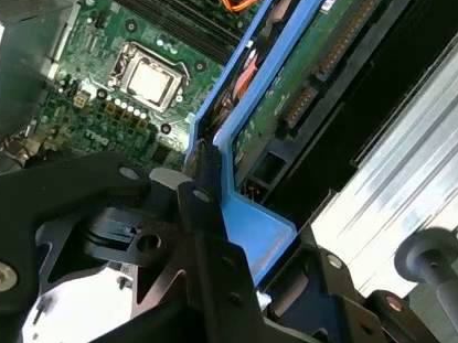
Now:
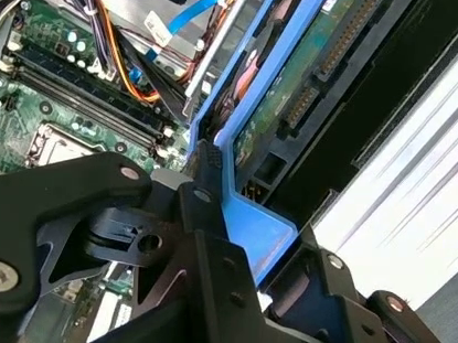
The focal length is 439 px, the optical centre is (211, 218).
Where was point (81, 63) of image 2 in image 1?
out of view
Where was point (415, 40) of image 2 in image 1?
moved
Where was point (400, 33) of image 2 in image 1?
moved
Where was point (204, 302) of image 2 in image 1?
on the gripper
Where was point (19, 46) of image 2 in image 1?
out of view
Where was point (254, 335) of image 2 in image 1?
on the gripper
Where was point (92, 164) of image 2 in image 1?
on the gripper
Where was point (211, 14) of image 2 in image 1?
out of view
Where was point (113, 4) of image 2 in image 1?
out of view
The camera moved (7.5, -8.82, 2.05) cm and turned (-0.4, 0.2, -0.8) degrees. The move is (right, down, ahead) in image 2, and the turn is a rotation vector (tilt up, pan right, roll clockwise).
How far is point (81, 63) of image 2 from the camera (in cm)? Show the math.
In image 1: out of view, so can't triangulate
Depth ≈ 36.3 cm
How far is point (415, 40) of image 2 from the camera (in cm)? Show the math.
In image 1: it moved, so can't triangulate
Depth ≈ 11.7 cm
